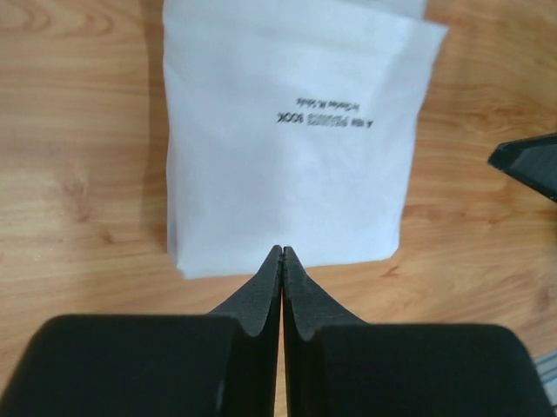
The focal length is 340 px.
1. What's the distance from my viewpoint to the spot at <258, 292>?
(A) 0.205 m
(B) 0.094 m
(B)
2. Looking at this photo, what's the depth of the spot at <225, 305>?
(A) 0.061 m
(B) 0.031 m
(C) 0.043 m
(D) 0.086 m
(D)
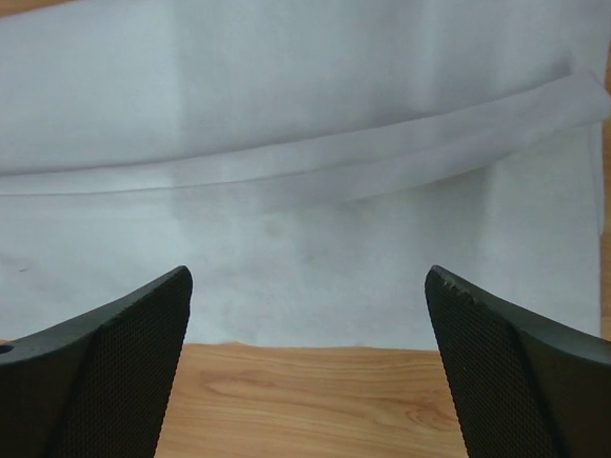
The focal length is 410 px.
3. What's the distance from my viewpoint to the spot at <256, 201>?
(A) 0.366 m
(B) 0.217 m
(B)
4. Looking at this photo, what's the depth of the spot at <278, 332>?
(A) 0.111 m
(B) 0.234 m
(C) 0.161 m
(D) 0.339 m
(B)
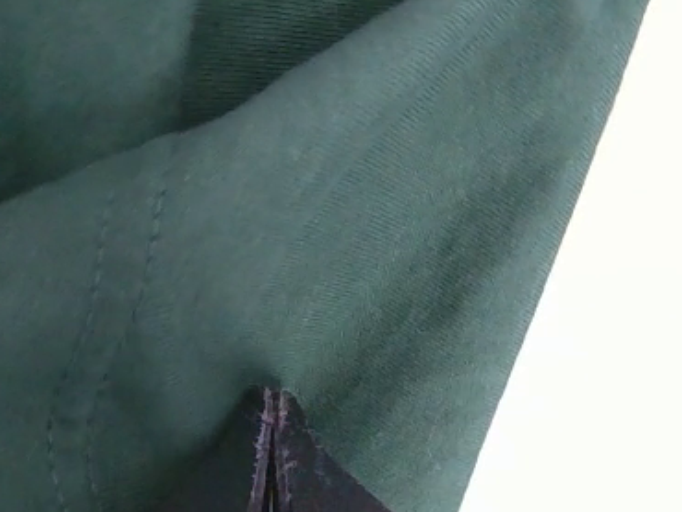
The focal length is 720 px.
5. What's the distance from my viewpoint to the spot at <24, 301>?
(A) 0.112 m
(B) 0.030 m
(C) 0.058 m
(A)
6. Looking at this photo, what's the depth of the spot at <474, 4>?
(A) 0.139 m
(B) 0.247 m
(A)
